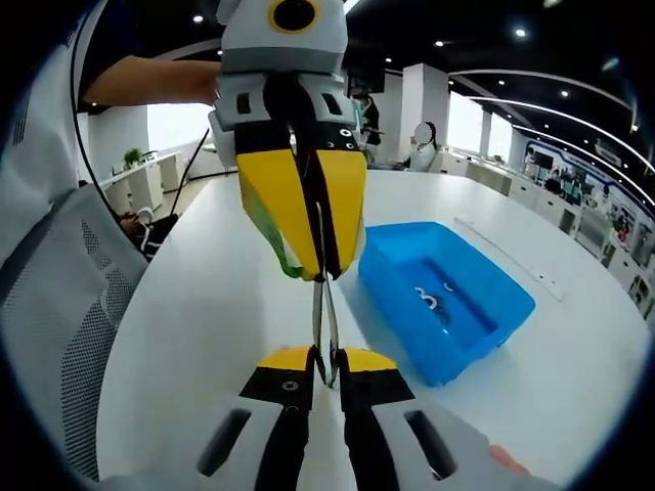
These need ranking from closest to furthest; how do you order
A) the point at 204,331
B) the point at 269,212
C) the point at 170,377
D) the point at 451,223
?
the point at 269,212
the point at 170,377
the point at 204,331
the point at 451,223

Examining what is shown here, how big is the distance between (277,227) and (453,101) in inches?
213.78

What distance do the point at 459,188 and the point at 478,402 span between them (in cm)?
73.9

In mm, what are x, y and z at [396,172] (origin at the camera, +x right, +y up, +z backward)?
(261, 299, -775)

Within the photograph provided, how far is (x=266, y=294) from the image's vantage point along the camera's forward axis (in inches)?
8.28

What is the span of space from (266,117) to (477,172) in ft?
10.247

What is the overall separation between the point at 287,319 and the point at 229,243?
0.167 metres

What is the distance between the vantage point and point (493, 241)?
1.070 feet

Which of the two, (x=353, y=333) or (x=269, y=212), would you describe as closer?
(x=269, y=212)

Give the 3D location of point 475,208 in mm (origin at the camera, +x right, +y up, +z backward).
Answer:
(405, 114, -494)

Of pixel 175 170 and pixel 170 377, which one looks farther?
pixel 175 170

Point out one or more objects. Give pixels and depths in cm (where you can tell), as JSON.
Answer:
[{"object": "mesh chair", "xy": [72, 338]}, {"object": "blue container", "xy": [481, 319], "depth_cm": 17.6}]

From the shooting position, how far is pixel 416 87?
2862mm

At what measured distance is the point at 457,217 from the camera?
414 mm

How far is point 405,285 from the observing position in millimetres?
152

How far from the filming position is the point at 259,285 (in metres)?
0.221

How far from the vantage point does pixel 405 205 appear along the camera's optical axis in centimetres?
45.4

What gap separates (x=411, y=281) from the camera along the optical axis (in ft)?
0.761
